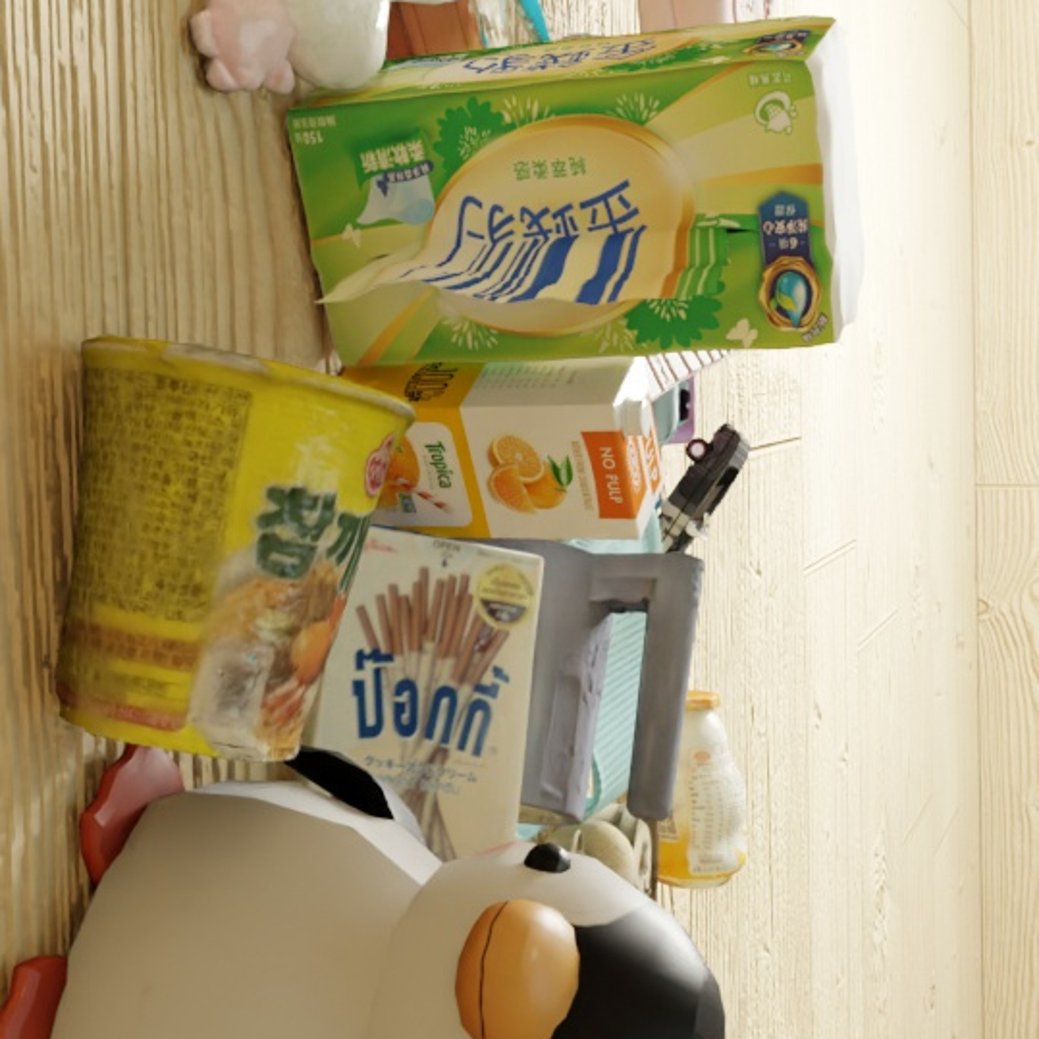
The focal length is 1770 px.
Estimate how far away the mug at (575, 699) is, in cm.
70.9
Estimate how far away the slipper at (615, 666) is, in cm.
86.9
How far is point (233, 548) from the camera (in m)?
0.454
